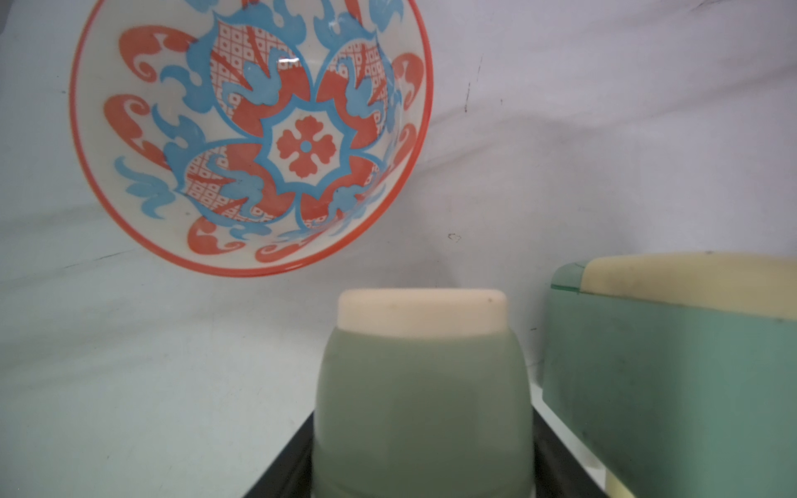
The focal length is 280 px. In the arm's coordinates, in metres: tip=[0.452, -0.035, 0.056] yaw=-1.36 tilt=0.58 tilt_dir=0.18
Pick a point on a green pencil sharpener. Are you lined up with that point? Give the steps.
Green pencil sharpener: at (671, 370)
Where the gripper would land: (410, 369)
Gap right in the picture ≈ 0.063 m
Gap up in the picture ≈ 0.019 m
Picture right, in the arm's axes = (cos(yaw), sin(yaw)) = (cos(-1.36), sin(-1.36)) = (0.209, -0.978)
Picture up, in the arm's axes = (-sin(yaw), cos(yaw)) = (0.978, 0.209)
Move = gap right * picture right + gap up * picture up = 0.063 * (0.209, -0.978) + 0.019 * (0.978, 0.209) = (0.032, -0.058) m
Goal = tip + move = (0.452, -0.035) + (0.032, -0.058) = (0.484, -0.093) m
Distance to move = sqrt(0.032^2 + (-0.058)^2) = 0.066 m
Lined up (within 0.02 m)? 0.066 >= 0.02, so no
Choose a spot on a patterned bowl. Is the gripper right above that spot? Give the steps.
Patterned bowl: at (250, 111)
Where the gripper would land: (410, 369)
Gap right in the picture ≈ -0.076 m
Gap up in the picture ≈ 0.114 m
Picture right, in the arm's axes = (cos(yaw), sin(yaw)) = (cos(-1.36), sin(-1.36)) = (0.209, -0.978)
Picture up, in the arm's axes = (-sin(yaw), cos(yaw)) = (0.978, 0.209)
Move = gap right * picture right + gap up * picture up = -0.076 * (0.209, -0.978) + 0.114 * (0.978, 0.209) = (0.096, 0.098) m
Goal = tip + move = (0.452, -0.035) + (0.096, 0.098) = (0.548, 0.063) m
Distance to move = sqrt(0.096^2 + 0.098^2) = 0.137 m
Lined up (within 0.02 m)? 0.137 >= 0.02, so no
